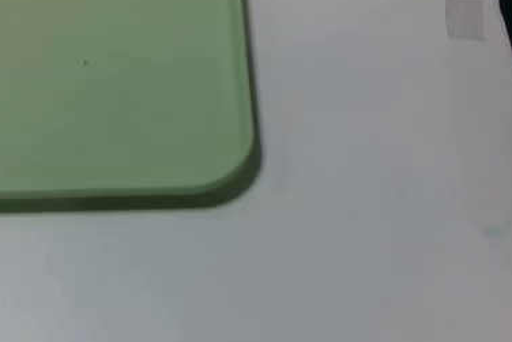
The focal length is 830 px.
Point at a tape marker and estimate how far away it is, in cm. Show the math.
Position in the image: (466, 17)
Edge pixels: (445, 19), (481, 19)
Size in pixels = 481 - 445 = 36 px
Actual size ≈ 1.9 cm
Depth = focal length · actual size / size in pixels = 830 · 1.9 / 36 = 43.8 cm
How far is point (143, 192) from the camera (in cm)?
38.8
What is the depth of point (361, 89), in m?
0.428
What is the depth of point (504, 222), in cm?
39.0
